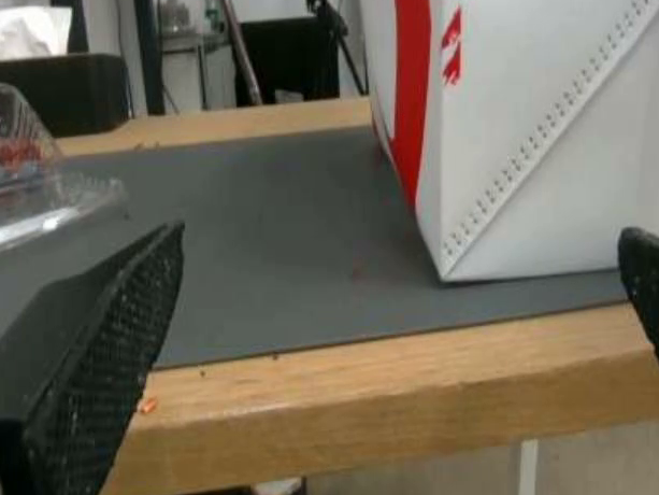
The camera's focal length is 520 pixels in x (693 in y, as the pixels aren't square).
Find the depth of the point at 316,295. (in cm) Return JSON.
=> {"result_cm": 24.4}
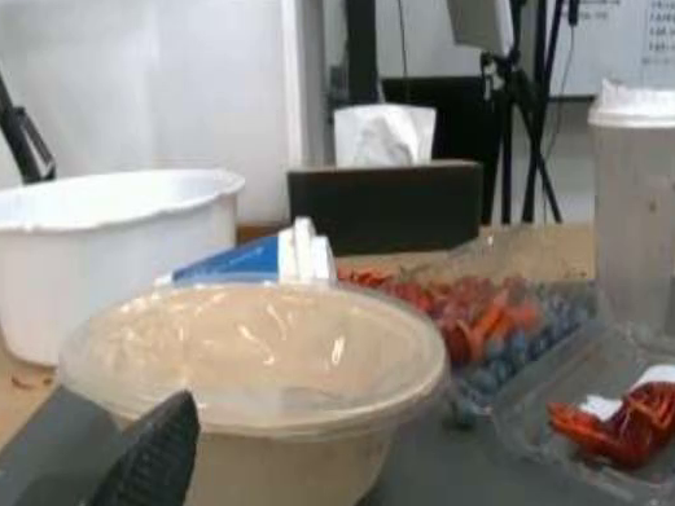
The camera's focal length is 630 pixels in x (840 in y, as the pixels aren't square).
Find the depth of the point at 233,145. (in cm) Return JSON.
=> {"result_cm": 82.0}
